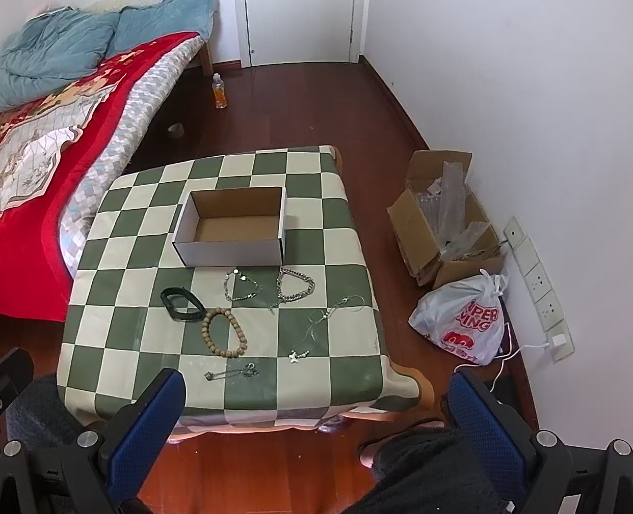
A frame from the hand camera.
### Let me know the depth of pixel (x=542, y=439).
6 cm

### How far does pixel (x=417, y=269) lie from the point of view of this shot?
94 cm

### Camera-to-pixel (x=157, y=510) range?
58 cm

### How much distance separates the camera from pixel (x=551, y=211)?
66 cm

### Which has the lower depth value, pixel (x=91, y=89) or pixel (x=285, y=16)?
Pixel (x=91, y=89)

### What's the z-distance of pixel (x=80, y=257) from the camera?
59 cm

